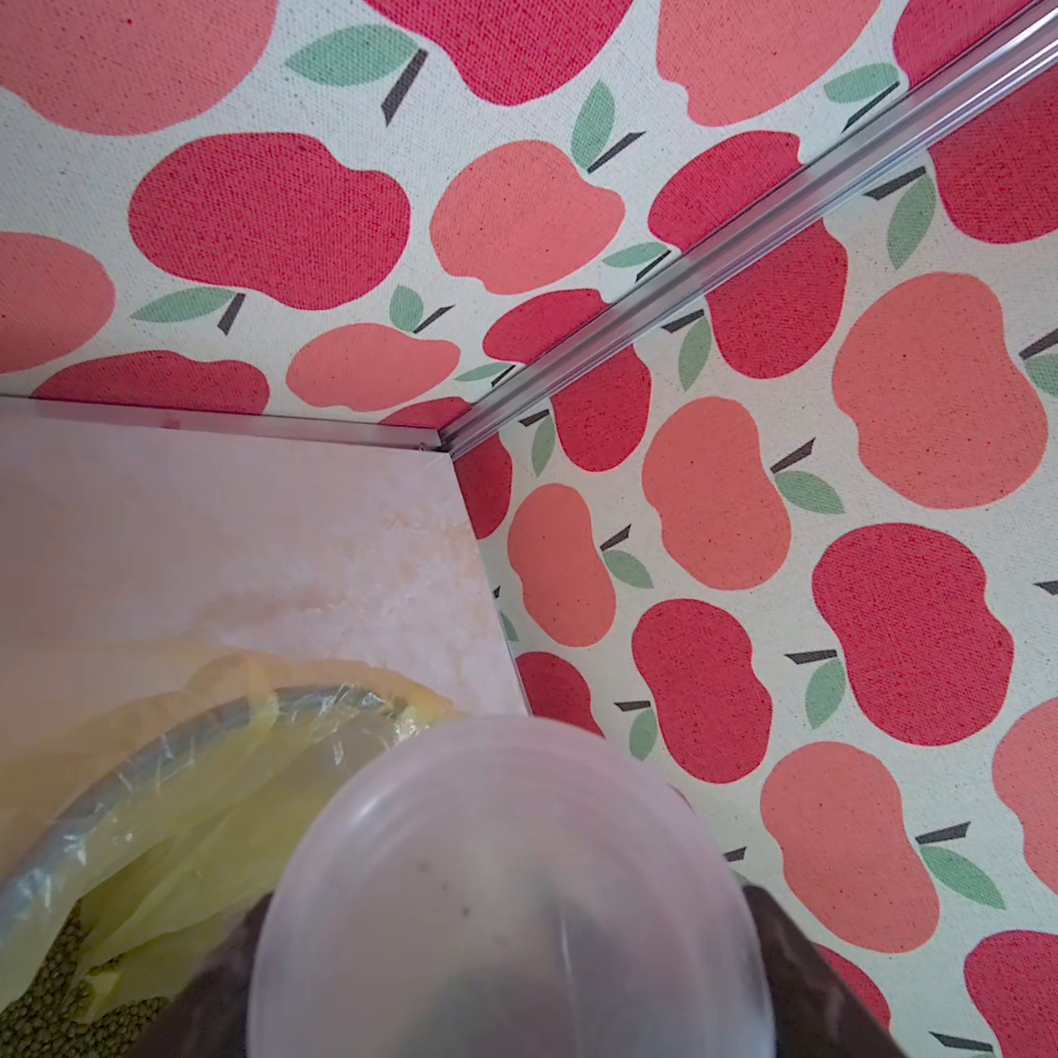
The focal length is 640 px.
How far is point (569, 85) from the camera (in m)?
0.399
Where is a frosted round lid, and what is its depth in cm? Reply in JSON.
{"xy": [506, 979], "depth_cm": 7.8}
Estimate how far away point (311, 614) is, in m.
0.558
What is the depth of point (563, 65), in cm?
38.4
